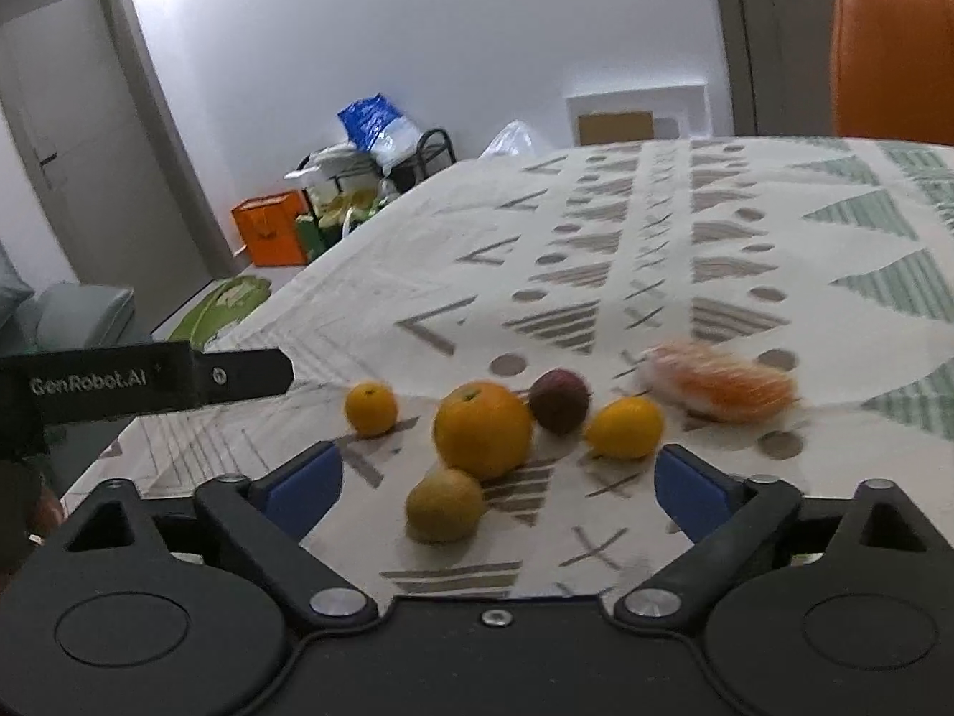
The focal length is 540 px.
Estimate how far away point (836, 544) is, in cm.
6.2
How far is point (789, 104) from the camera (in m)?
1.355
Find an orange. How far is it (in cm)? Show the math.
Location: (483, 430)
Edge pixels: (437, 412), (529, 447)
Span in the image = √((529 - 437)² + (447 - 412)²) = 98 px
Physical span ≈ 3.7 cm
Depth = focal length · physical span / span in the image = 540 · 3.7 / 98 = 20.4 cm
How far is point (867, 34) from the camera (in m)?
0.479
